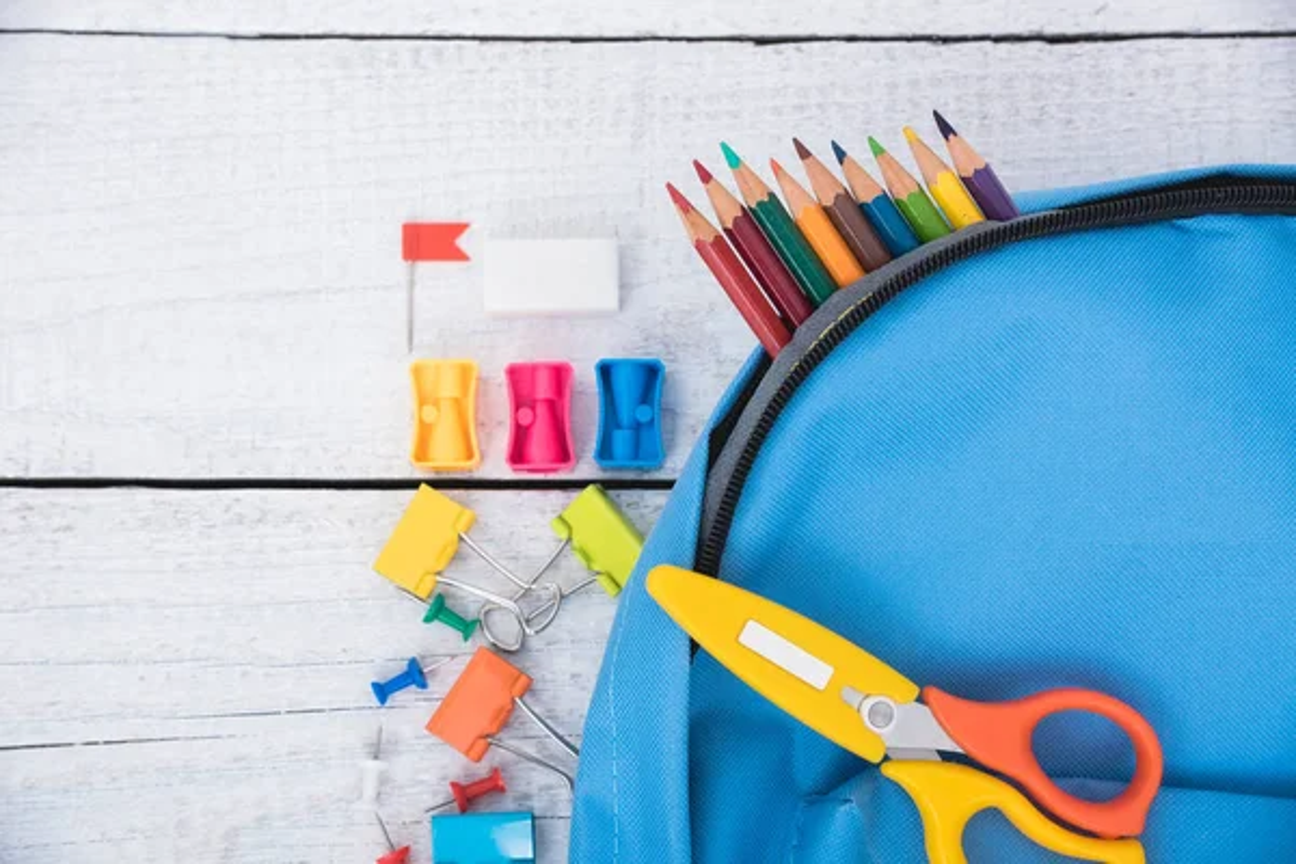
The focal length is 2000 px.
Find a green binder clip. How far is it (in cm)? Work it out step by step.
Position in the image: (592, 551)
Edge pixels: (495, 646), (623, 515)
Size in pixels = sqrt((623 - 495)**2 + (646 - 515)**2) = 183 px
Real size ~ 4.7 cm
Depth = focal length * real size / size in pixels = 2000 * 4.7 / 183 = 51.4 cm
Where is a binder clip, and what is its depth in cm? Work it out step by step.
Position in the image: (437, 551)
Edge pixels: (396, 528), (536, 631)
Size in pixels = sqrt((536 - 396)**2 + (631 - 528)**2) = 174 px
Real size ~ 4.5 cm
Depth = focal length * real size / size in pixels = 2000 * 4.5 / 174 = 51.7 cm
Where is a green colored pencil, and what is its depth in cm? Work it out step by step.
Position in the image: (780, 230)
Edge pixels: (722, 143), (826, 299)
Size in pixels = sqrt((826 - 722)**2 + (299 - 143)**2) = 187 px
Real size ~ 4.4 cm
Depth = focal length * real size / size in pixels = 2000 * 4.4 / 187 = 47.1 cm
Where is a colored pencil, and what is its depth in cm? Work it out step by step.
Position in the image: (731, 275)
Edge pixels: (668, 184), (780, 348)
Size in pixels = sqrt((780 - 668)**2 + (348 - 184)**2) = 199 px
Real size ~ 4.6 cm
Depth = focal length * real size / size in pixels = 2000 * 4.6 / 199 = 46.2 cm
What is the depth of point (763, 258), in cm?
46.5
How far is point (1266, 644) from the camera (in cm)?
43.8
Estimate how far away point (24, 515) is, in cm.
52.3
